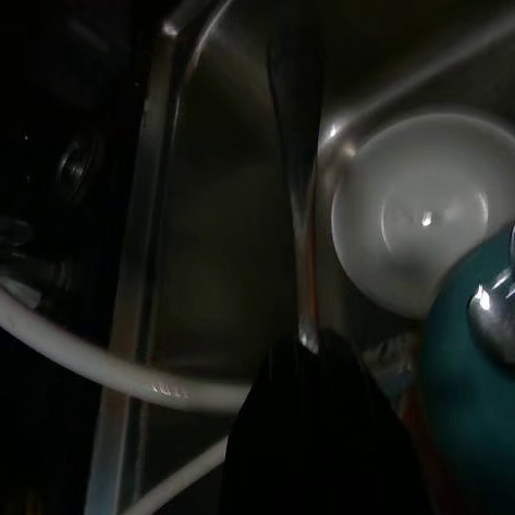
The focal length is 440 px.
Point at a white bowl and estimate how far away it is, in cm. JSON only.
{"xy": [439, 180], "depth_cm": 36.5}
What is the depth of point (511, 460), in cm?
23.6
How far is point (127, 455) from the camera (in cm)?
27.1
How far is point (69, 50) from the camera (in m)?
0.388
